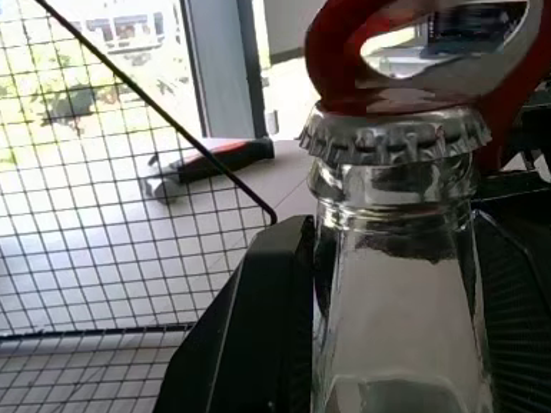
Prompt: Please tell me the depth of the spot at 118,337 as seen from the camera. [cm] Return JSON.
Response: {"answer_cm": 34.6}

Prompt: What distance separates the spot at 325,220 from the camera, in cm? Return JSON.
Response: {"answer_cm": 8.7}

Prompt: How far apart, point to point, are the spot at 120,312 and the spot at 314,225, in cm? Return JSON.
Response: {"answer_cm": 29.7}

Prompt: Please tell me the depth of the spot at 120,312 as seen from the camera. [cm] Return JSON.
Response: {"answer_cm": 37.1}

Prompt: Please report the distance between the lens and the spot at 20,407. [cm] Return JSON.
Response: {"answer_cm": 29.9}

